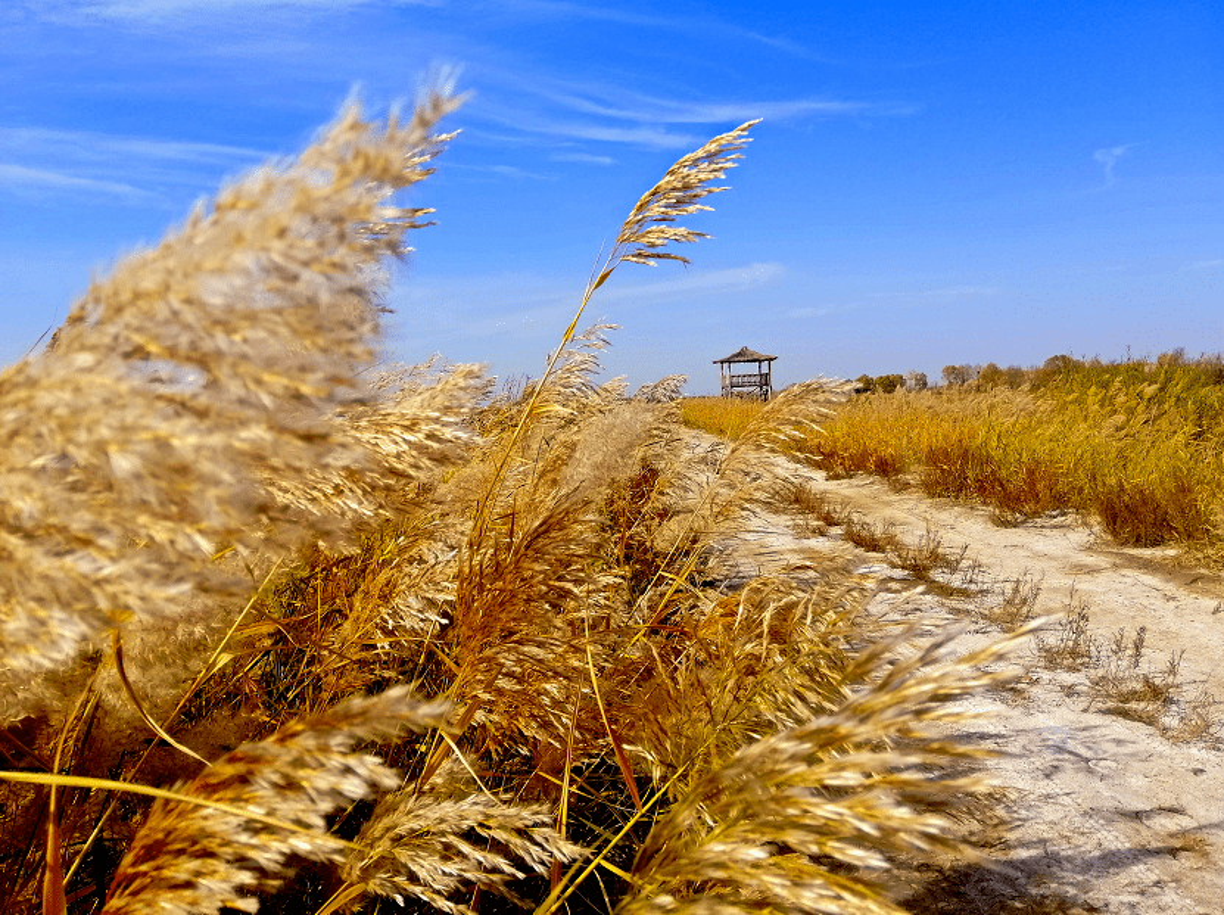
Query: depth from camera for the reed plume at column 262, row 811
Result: 29.0 inches
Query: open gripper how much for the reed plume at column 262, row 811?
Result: 3.3 inches
